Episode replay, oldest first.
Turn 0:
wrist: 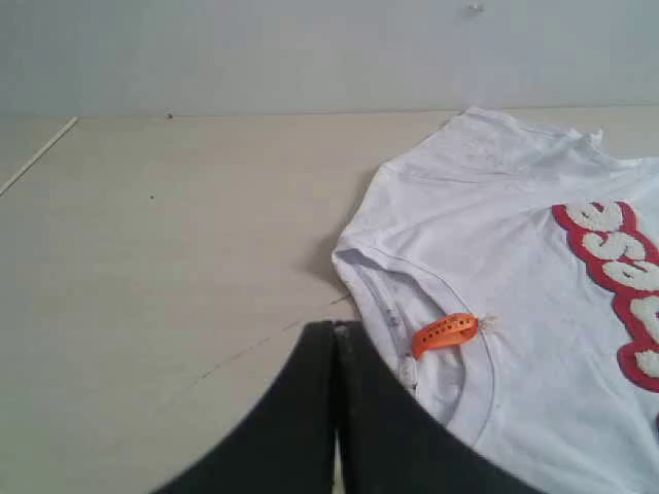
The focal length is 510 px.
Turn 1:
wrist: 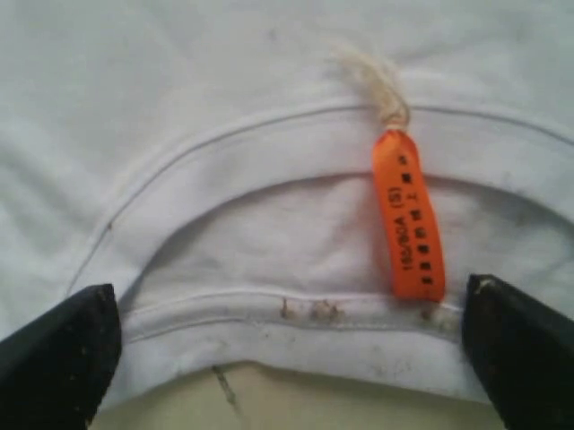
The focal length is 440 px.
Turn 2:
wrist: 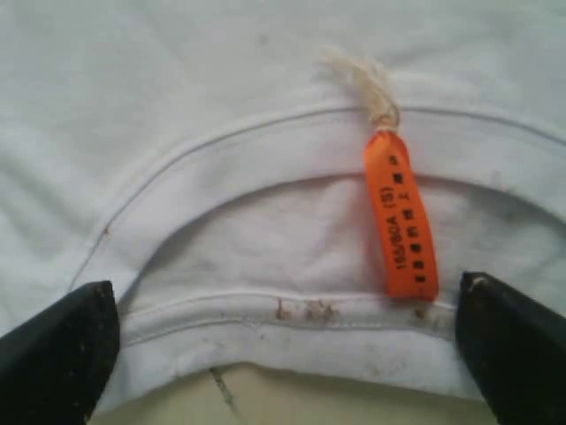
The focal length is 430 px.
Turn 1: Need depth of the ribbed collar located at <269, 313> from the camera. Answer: Around 13.5 cm
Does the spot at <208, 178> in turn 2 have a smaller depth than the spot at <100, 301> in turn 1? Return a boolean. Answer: False
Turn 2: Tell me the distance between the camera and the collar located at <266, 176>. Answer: Around 12.7 cm
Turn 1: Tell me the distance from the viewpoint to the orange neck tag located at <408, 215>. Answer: Around 11.2 cm
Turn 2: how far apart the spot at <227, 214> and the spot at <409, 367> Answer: Around 7.0 cm
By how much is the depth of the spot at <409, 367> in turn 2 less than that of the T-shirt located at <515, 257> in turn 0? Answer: 28.0 cm
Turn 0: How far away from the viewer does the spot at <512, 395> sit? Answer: Around 30.5 cm
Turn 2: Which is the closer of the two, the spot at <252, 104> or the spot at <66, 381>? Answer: The spot at <66, 381>
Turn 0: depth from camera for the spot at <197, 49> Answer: Around 62.9 cm
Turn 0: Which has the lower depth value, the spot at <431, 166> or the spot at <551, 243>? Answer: The spot at <551, 243>
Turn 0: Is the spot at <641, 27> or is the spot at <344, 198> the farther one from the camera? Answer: The spot at <641, 27>
